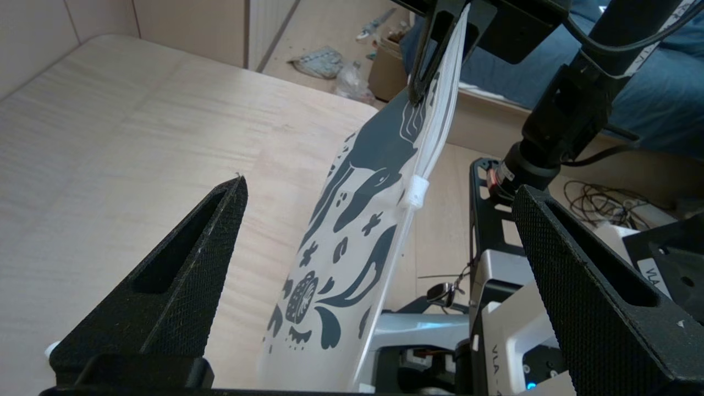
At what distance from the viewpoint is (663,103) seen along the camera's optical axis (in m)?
1.24

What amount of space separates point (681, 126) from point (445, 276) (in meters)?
1.05

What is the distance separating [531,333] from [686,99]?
137.0 centimetres

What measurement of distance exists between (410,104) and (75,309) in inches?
10.02

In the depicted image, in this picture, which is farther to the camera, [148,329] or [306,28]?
[306,28]

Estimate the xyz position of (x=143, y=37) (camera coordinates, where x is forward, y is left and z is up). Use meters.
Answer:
(0.415, 0.245, 0.195)

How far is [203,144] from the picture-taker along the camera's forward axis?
34.1 centimetres

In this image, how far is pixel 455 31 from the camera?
18.6cm

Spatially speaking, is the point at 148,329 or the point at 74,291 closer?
the point at 148,329

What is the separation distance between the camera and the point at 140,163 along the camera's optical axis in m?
0.32

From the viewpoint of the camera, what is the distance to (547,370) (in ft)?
1.48

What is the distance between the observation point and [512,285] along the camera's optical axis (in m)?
0.50

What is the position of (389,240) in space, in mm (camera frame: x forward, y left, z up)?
(135, -14, -14)

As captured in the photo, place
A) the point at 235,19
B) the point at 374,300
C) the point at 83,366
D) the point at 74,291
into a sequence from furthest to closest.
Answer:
the point at 235,19
the point at 74,291
the point at 374,300
the point at 83,366

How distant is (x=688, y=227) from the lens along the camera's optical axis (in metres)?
0.26

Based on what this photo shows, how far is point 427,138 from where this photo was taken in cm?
14.8

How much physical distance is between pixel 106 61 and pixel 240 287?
0.992 ft
